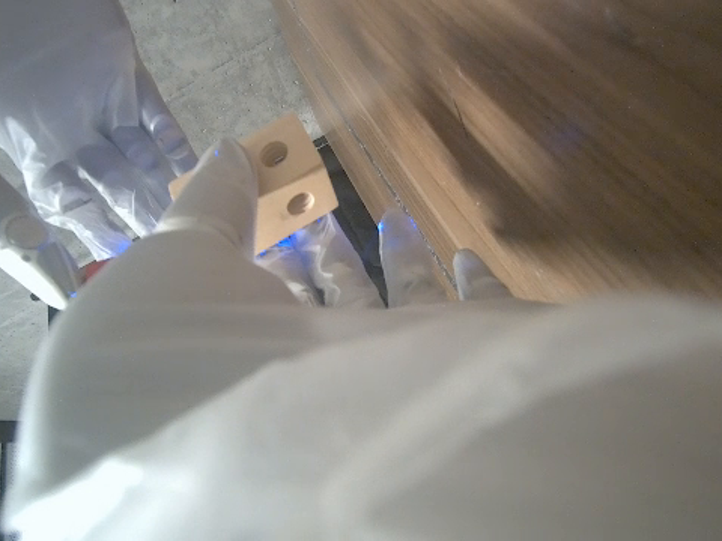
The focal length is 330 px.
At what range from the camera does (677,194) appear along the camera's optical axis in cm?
9.4

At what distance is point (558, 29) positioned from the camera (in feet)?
0.345

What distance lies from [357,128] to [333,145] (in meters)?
0.331

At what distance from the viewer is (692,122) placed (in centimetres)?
8.3

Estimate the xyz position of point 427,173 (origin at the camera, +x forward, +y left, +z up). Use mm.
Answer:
(270, -53, 71)

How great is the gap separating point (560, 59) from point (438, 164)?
0.134 m

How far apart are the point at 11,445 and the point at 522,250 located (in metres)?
1.872

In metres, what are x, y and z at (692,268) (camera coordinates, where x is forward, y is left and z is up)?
(0.099, -0.097, 0.000)

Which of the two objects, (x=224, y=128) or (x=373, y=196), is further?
(x=224, y=128)

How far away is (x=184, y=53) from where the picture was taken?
645 mm

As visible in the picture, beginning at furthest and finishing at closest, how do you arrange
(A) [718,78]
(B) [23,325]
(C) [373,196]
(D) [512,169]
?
(B) [23,325], (C) [373,196], (D) [512,169], (A) [718,78]

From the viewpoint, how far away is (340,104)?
18.57 inches

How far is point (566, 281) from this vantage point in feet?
0.530

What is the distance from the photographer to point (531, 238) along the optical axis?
17.2cm

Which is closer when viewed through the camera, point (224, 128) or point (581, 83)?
point (581, 83)

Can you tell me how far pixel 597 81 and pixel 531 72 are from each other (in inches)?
1.07

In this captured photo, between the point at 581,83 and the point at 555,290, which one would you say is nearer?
the point at 581,83

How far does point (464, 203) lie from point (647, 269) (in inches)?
5.05

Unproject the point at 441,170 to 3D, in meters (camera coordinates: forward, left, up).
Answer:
(0.243, -0.058, 0.066)

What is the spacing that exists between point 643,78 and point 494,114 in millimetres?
70

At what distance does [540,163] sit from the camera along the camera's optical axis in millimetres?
140

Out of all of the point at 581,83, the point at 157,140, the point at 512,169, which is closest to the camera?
the point at 581,83

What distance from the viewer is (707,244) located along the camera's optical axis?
0.304 ft
